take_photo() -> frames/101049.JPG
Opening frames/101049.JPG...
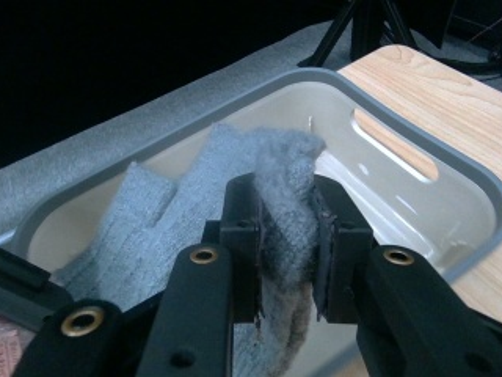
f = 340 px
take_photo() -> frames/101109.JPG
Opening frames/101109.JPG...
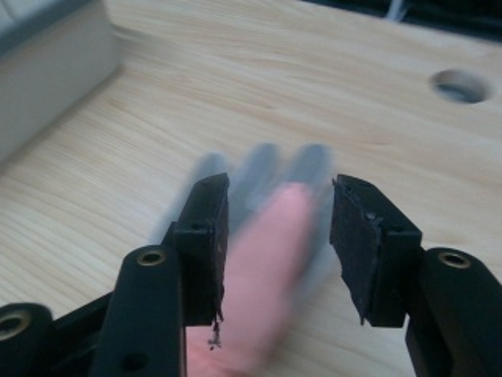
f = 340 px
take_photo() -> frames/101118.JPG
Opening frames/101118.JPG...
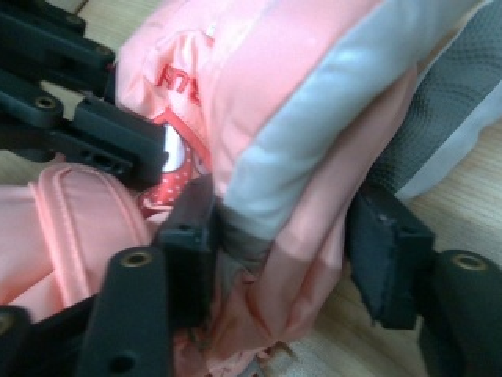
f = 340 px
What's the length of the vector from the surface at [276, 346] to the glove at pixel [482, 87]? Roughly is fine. 11 centimetres
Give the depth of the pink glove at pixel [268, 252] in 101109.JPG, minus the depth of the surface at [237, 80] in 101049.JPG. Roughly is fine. -109 centimetres
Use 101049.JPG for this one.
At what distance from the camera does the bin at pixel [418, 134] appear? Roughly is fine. 22 centimetres
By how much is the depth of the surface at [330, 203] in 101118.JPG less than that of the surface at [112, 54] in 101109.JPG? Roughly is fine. 24 centimetres
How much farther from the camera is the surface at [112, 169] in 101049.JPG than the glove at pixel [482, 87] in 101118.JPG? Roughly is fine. 15 centimetres
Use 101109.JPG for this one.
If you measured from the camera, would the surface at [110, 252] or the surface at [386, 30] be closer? the surface at [110, 252]
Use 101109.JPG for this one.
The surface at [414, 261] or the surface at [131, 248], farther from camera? the surface at [131, 248]
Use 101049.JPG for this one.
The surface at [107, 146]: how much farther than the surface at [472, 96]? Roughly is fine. 82 centimetres
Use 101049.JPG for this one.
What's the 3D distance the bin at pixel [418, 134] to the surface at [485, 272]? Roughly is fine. 12 centimetres
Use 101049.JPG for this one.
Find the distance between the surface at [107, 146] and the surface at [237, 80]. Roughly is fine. 52 centimetres
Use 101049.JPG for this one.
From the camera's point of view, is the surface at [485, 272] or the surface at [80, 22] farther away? the surface at [80, 22]
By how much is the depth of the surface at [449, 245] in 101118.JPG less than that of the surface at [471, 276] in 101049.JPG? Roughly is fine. 14 centimetres
